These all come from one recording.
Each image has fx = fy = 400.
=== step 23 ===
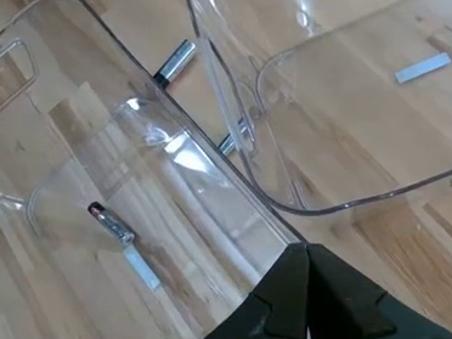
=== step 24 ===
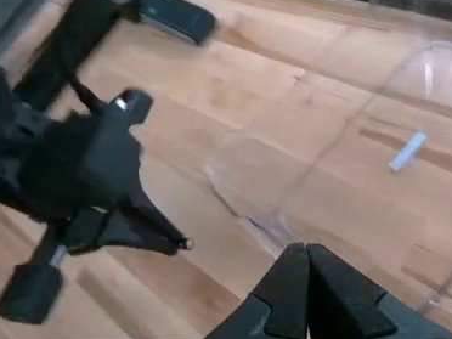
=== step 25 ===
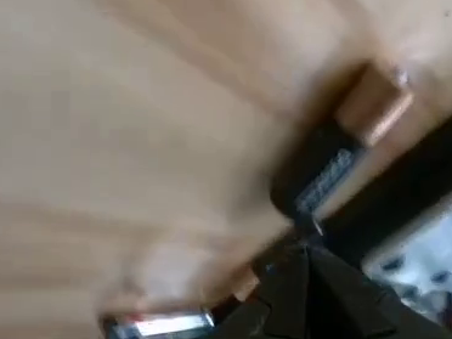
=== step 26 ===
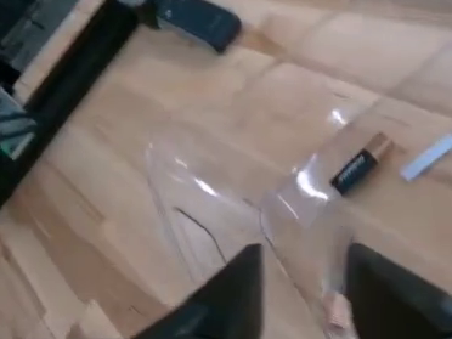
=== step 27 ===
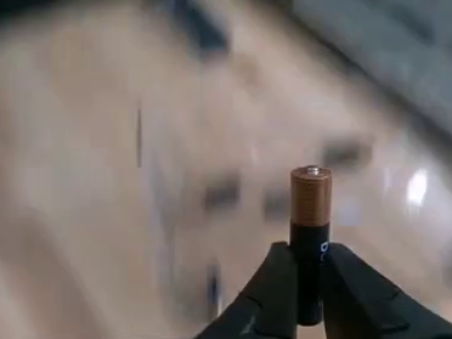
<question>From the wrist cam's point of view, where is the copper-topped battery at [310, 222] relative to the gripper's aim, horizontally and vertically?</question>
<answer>Left 0.002 m, then up 0.016 m.</answer>
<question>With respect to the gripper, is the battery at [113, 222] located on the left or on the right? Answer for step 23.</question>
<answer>Left.</answer>
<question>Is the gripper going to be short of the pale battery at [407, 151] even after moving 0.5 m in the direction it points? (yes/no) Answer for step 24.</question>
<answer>No.</answer>
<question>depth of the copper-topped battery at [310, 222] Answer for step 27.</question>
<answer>0.096 m.</answer>
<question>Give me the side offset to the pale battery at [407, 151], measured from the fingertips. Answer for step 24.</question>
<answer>Right 0.104 m.</answer>
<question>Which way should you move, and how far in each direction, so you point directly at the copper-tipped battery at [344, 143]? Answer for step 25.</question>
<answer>Right 0.010 m, then up 0.029 m.</answer>
